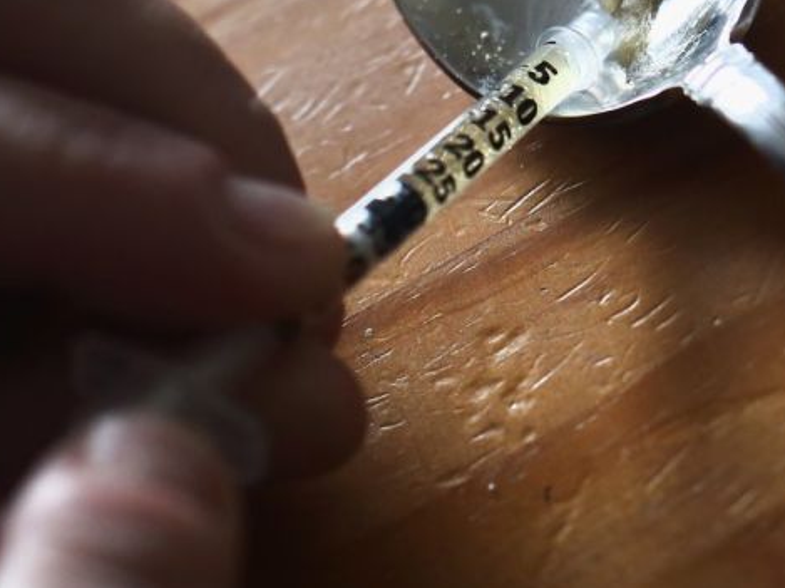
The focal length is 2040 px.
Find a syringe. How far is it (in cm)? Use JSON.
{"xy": [364, 242], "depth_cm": 20.9}
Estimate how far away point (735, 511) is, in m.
0.201
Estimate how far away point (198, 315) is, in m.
0.191
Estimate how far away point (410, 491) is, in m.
0.211
